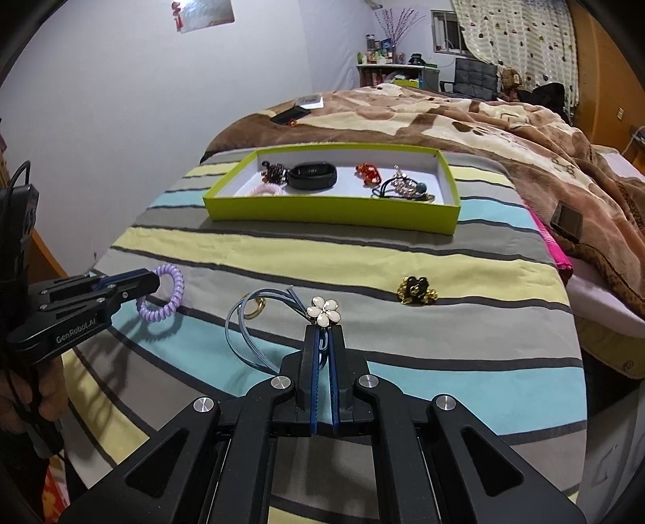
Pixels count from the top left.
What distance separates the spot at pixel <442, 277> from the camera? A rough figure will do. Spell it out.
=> Eighteen centimetres.
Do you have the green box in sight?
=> Yep.
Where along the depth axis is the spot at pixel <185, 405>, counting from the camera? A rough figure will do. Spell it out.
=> Thirteen centimetres.
